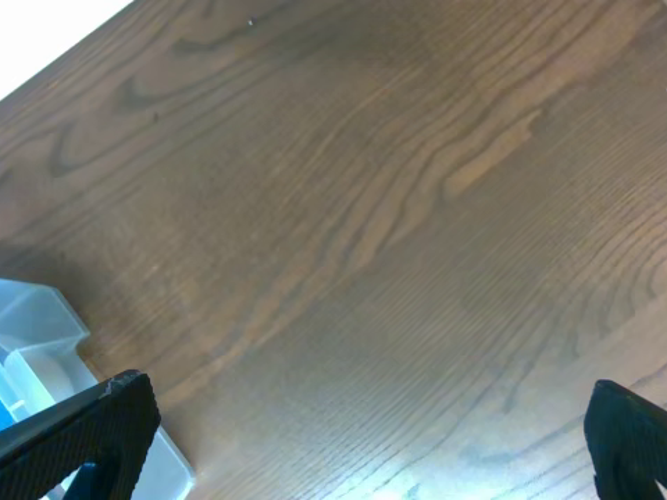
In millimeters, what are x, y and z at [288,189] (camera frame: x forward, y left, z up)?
(428, 41, 57)

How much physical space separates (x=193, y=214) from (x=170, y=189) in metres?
0.035

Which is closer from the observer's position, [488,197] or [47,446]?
[47,446]

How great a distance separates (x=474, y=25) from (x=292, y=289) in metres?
0.303

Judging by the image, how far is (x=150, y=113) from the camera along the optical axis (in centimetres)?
45.3

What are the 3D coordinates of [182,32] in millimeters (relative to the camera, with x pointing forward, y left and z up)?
(456, 149, 216)

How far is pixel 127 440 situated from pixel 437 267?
34.1 centimetres

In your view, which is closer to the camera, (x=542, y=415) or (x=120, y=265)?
(x=542, y=415)

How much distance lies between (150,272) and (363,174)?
0.729ft

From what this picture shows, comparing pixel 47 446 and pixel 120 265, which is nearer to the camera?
pixel 47 446

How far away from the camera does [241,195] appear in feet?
1.424

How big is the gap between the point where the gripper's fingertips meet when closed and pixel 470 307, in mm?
325

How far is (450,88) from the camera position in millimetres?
415

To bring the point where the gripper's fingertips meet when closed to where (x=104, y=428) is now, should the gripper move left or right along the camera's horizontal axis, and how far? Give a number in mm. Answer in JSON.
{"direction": "left", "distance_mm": 48}

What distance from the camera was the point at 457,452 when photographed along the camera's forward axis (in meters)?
0.389

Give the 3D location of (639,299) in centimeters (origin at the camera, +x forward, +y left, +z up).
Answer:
(37.8, -27.1, -4.4)

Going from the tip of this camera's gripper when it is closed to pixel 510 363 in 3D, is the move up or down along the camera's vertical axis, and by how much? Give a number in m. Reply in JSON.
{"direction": "down", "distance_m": 0.066}

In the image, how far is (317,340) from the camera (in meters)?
0.413

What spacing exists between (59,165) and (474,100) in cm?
40.9

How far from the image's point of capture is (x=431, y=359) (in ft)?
1.306

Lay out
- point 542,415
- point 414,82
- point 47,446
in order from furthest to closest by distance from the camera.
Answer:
point 414,82
point 542,415
point 47,446

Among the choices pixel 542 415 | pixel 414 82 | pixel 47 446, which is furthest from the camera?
pixel 414 82

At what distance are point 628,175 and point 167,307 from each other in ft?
1.449

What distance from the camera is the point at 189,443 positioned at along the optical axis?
1.385 ft

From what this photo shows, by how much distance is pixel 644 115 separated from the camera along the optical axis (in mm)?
389

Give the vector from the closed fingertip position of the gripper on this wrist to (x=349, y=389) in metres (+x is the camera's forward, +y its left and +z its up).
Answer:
(0.311, -0.009, -0.091)

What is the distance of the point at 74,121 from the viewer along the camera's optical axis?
46.4 cm
